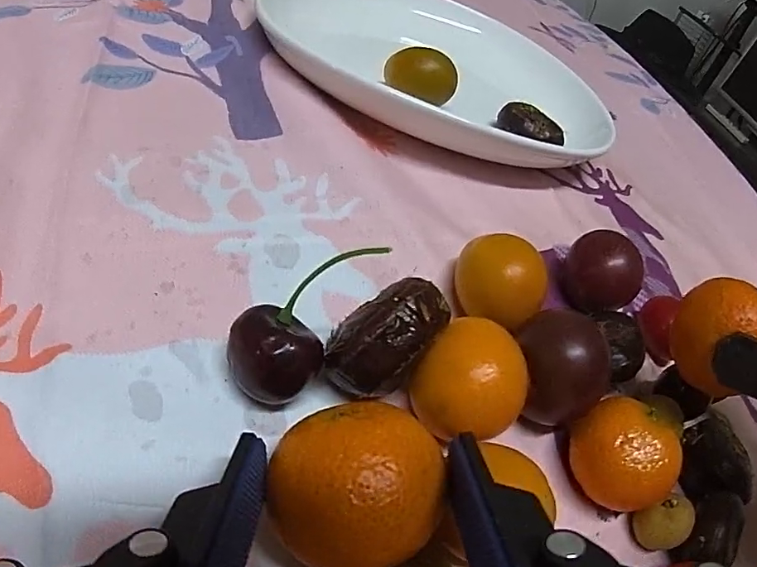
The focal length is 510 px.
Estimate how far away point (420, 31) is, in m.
0.358
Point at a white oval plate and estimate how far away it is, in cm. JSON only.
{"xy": [336, 27], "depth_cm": 32.0}
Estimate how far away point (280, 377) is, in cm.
13.9
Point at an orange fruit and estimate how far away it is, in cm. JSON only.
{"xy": [354, 479], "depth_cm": 10.3}
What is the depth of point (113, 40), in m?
0.245
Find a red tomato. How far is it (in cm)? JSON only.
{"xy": [658, 311], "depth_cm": 21.2}
